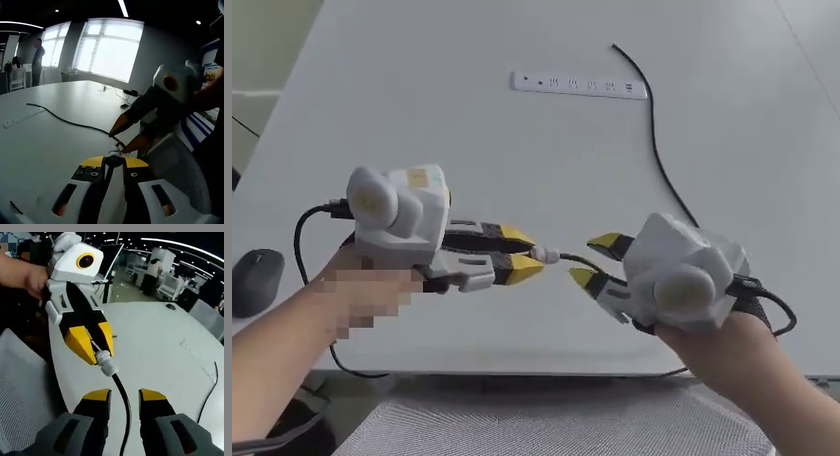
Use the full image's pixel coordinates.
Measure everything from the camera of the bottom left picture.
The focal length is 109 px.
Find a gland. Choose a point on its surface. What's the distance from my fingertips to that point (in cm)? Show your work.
Where the fingertips would meet: pixel (124, 387), depth ~ 12.5 cm
Gland: pixel (104, 363), depth ~ 11.7 cm
Forward = object depth - fingertip depth = 11.7 - 12.5 = -0.8 cm
Right of the fingertips ~ -2.2 cm
Down from the fingertips ~ -3.4 cm
Straight-line distance = sqrt(forward**2 + right**2 + down**2) = sqrt((-0.8)**2 + (-2.2)**2 + (-3.4)**2) = 4.1 cm
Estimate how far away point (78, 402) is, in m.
0.23
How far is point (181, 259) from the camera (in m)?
4.02
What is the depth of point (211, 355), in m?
0.53
